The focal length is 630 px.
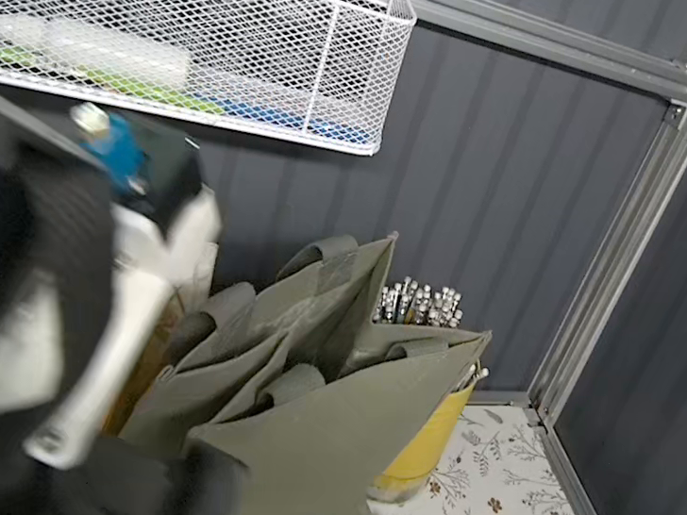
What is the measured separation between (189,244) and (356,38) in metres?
0.312

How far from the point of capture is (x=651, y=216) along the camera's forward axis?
2.388 ft

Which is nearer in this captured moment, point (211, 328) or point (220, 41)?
point (211, 328)

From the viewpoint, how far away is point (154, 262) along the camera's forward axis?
0.201 metres

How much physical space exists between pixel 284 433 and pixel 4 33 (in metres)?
0.301

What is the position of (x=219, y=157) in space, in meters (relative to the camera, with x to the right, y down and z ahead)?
(-0.113, -0.092, 0.637)

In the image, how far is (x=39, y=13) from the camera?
0.449 metres

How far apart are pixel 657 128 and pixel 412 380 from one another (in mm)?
445

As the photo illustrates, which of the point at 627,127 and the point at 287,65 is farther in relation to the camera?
the point at 627,127

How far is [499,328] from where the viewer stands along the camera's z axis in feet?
2.727

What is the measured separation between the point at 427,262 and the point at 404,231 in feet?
0.178

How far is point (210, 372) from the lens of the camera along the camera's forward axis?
0.401 meters

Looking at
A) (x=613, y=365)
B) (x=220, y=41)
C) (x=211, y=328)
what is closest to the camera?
(x=211, y=328)

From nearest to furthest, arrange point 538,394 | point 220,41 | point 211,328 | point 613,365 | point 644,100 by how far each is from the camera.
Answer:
point 211,328, point 220,41, point 644,100, point 613,365, point 538,394

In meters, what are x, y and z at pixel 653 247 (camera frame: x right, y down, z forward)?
(0.387, -0.011, 0.737)

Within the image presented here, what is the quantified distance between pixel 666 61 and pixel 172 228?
62.3 centimetres

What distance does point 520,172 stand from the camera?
69.6 centimetres

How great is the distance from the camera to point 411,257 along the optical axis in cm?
74.2

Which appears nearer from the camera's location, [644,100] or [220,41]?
[220,41]

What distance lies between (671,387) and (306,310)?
1.552ft

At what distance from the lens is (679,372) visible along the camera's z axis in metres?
0.686

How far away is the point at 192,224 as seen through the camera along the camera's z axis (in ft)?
0.696

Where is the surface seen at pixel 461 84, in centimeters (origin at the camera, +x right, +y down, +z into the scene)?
(12.3, -16.6, 62.6)
